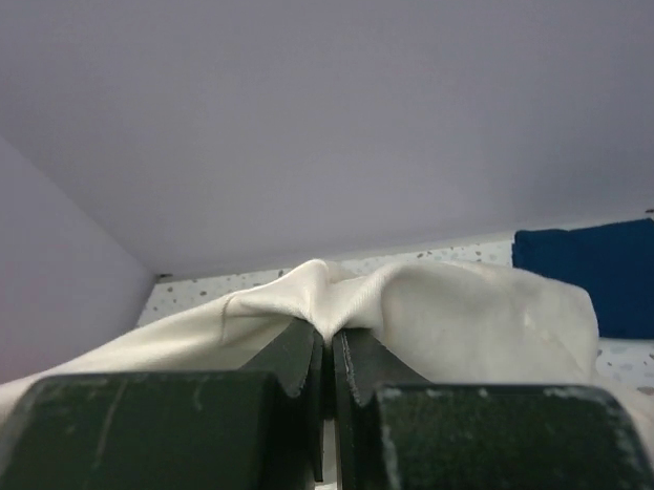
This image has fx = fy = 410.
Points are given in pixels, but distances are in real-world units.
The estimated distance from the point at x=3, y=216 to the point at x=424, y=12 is 84.4 centimeters.
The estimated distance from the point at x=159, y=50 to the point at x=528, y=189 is 63.9 centimeters.
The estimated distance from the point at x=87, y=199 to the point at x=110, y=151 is 18.8 centimeters.
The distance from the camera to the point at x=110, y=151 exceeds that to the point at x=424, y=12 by 27.0 centimeters.
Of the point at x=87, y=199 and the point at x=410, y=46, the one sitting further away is the point at x=87, y=199.
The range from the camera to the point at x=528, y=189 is 71.0 centimeters.
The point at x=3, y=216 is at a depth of 80.8 centimeters.
